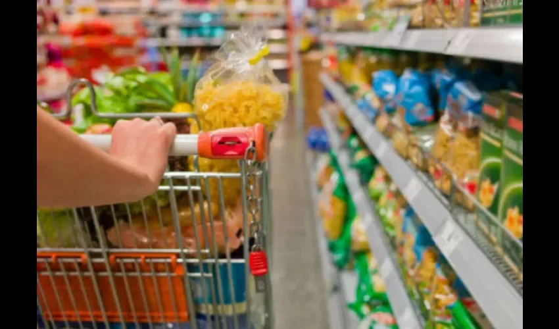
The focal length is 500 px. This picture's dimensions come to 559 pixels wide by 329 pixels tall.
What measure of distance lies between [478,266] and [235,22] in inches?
307

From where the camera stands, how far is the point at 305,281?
8.14ft

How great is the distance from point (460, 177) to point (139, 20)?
685 cm

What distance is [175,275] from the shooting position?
1037 mm

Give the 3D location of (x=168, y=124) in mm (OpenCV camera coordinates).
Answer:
(-187, -68, 833)

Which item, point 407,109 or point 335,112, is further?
point 335,112

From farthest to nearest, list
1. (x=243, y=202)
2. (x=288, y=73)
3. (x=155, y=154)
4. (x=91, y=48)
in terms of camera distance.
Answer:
1. (x=288, y=73)
2. (x=91, y=48)
3. (x=243, y=202)
4. (x=155, y=154)

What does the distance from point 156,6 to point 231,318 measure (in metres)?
8.07

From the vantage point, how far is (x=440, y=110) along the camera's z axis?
1.67 metres

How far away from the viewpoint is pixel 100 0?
27.4 ft

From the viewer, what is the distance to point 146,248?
1062 millimetres

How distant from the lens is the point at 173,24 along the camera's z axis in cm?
817

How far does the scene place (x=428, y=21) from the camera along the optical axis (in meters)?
1.44

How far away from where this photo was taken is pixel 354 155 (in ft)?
8.62

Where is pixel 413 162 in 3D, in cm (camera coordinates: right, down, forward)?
(42, -1, 157)

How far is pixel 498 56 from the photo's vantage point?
2.75ft

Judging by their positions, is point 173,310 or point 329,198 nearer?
point 173,310

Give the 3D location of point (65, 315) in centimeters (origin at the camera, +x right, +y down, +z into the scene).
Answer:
(-48, 34, 110)

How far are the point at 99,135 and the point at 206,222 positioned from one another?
1.02ft

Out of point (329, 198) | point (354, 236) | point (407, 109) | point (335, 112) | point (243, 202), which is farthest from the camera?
point (335, 112)

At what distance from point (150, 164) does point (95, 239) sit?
45cm

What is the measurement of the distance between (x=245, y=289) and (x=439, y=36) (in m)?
0.76

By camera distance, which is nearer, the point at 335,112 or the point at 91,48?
the point at 335,112
